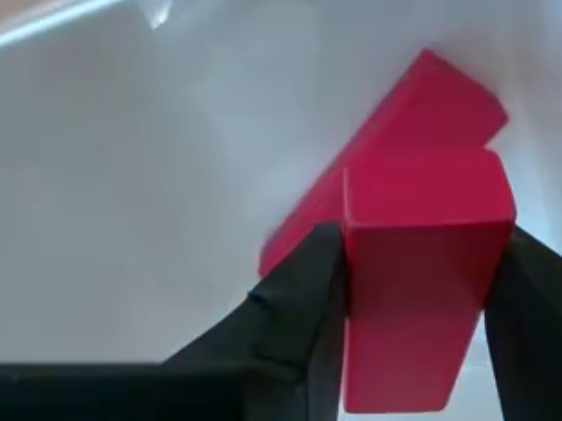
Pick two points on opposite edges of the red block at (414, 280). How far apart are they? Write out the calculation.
True size: about 2.3 cm
Edge pixels: (350, 280), (490, 280)
Size in pixels = 490 - 350 = 140 px
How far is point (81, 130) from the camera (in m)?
0.188
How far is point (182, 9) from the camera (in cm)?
16.8
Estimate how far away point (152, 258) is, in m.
0.215
